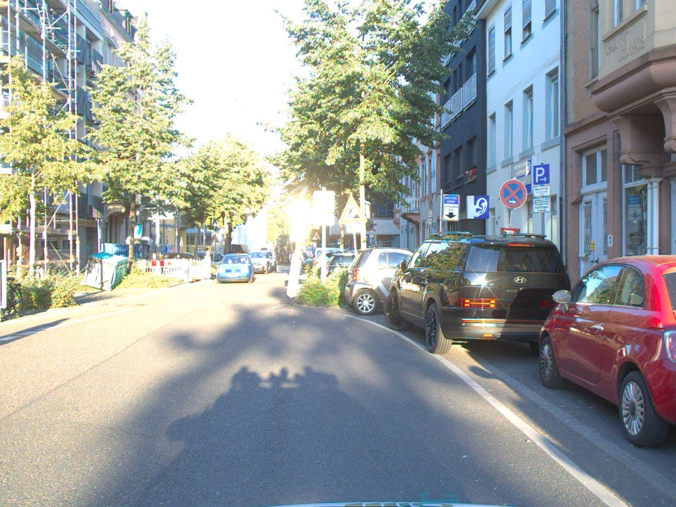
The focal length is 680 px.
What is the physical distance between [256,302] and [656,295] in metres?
15.4

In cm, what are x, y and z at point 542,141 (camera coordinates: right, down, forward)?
(609, -317, 2008)

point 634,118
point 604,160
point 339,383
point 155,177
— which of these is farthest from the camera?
point 155,177

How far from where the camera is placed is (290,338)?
38.1 ft

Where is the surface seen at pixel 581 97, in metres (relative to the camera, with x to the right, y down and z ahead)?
(6.20, -3.78, 17.14)

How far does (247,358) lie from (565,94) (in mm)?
12410

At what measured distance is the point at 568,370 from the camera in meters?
7.35

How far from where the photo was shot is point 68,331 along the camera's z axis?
43.3 feet

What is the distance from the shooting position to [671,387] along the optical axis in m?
5.14

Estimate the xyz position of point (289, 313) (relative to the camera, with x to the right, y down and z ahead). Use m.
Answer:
(-1.15, 1.36, 16.25)

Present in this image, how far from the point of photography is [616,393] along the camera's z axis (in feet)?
19.9

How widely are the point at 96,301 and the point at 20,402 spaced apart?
1538 centimetres

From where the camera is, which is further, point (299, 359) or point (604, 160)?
point (604, 160)

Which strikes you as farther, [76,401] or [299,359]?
[299,359]

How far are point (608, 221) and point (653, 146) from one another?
3278 mm

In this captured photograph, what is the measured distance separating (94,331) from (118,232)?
36.5 m

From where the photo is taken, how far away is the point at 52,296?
61.0 feet

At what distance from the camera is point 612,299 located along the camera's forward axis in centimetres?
628

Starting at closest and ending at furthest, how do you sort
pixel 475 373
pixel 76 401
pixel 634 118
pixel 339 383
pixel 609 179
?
pixel 76 401
pixel 339 383
pixel 475 373
pixel 634 118
pixel 609 179

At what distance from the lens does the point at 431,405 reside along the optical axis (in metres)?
6.76

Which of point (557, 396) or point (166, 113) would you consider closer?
point (557, 396)

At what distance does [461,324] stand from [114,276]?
829 inches

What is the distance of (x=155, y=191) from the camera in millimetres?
29705
